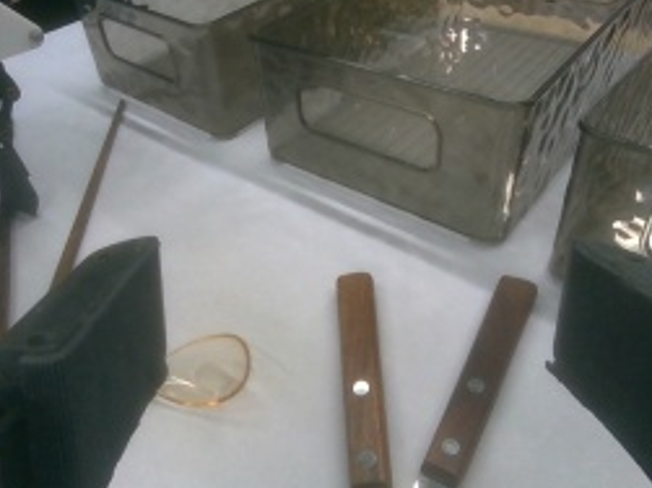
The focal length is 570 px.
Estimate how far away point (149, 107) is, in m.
0.407
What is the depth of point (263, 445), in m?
0.204
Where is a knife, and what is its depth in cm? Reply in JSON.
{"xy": [453, 447], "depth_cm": 18.7}
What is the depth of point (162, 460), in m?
0.202
